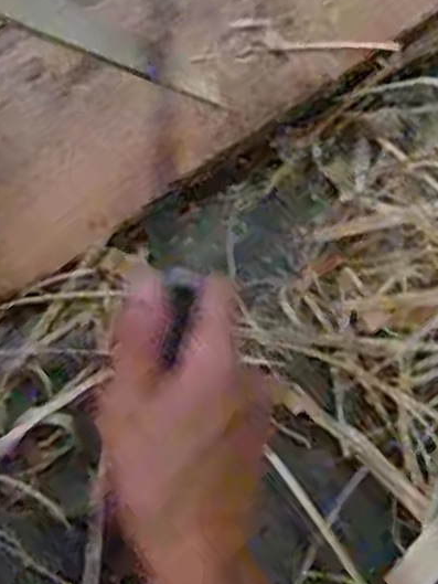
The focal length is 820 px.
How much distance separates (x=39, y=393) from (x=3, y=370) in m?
0.026

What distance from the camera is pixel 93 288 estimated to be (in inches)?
19.79

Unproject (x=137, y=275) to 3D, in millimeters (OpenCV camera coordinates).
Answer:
(-48, -11, 502)

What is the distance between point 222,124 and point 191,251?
0.082 metres

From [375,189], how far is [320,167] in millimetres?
40

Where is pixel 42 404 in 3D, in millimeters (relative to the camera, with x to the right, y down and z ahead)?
(-103, 64, 509)

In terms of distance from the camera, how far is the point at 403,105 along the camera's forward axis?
1.603 ft

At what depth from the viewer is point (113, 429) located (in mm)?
506

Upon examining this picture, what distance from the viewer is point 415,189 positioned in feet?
1.565

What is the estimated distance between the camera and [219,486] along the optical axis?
1.659 ft

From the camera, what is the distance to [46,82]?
0.474 meters

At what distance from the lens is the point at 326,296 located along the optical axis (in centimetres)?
49.0

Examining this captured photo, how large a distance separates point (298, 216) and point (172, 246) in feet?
0.259

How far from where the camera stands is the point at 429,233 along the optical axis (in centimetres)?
47.6

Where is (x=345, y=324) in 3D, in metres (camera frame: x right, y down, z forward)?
(0.076, 0.019, 0.490)

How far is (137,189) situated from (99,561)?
0.214 metres

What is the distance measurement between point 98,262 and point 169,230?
0.150ft

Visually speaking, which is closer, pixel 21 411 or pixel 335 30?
pixel 335 30

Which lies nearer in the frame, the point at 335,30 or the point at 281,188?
the point at 335,30

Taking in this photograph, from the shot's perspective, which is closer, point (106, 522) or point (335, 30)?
point (335, 30)

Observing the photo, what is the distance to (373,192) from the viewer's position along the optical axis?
0.485 m
